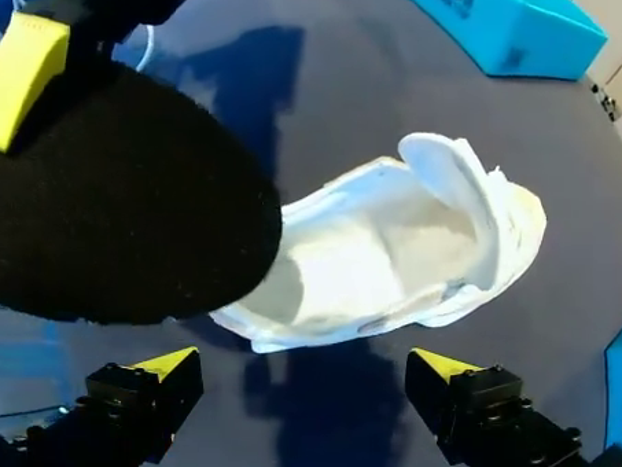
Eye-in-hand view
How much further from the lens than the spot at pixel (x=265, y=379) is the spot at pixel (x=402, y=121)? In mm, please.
71
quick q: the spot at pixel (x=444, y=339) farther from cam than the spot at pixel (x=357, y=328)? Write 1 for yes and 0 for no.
1
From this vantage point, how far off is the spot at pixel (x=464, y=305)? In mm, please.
194
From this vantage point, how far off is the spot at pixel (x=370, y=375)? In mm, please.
219
